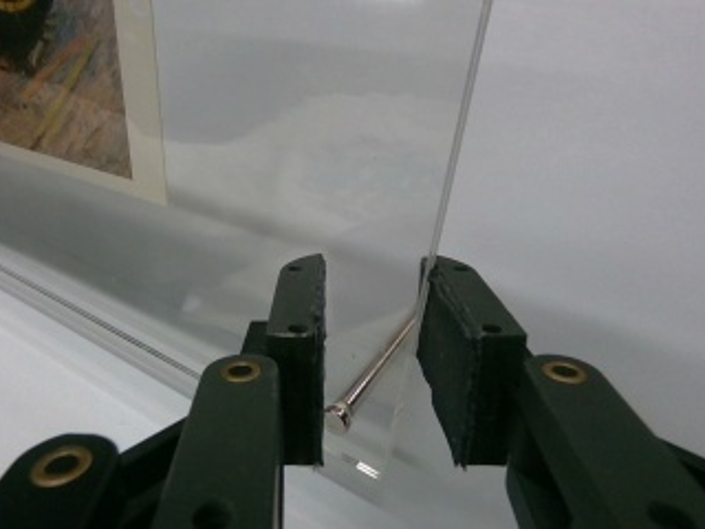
**Question:** What is the distance between the camera and the surface at column 602, row 318?
(A) 33.3 centimeters (B) 15.8 centimeters (C) 7.5 centimeters
**Answer:** B

**Question:** How much distance separates the camera from the surface at column 628, row 272?
(A) 10.3 centimeters (B) 16.8 centimeters
**Answer:** B

**Question:** Compute the depth of the surface at column 459, row 181 in camera coordinates.
(A) 20.6 centimeters (B) 29.0 centimeters (C) 14.6 centimeters (D) 40.8 centimeters
**Answer:** A

**Question:** Find the distance between the surface at column 534, row 128 and the camera.
(A) 22.1 centimeters (B) 31.2 centimeters (C) 44.0 centimeters
**Answer:** A

**Question:** Between the surface at column 494, row 329 and the surface at column 615, row 122, which is nearer the lens?
(A) the surface at column 615, row 122 (B) the surface at column 494, row 329
**Answer:** B

**Question:** Based on this photo, what's the distance between the surface at column 494, row 329 and the surface at column 459, row 181?
(A) 13.9 centimeters (B) 26.0 centimeters
**Answer:** A

